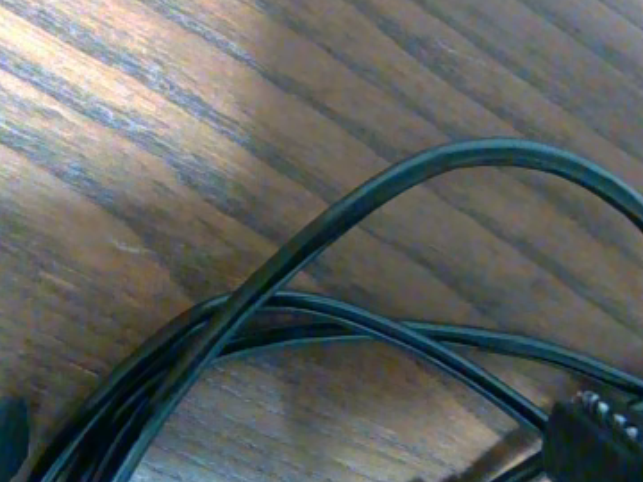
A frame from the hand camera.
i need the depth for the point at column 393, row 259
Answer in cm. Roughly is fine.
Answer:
11 centimetres
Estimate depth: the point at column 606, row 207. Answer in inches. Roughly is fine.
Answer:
5 inches
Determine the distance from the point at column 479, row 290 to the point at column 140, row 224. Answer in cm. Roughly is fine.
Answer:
7 centimetres
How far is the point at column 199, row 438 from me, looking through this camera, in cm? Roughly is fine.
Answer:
11 centimetres
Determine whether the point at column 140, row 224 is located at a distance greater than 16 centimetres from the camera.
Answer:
Nope
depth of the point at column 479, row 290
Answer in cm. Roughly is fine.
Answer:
12 centimetres
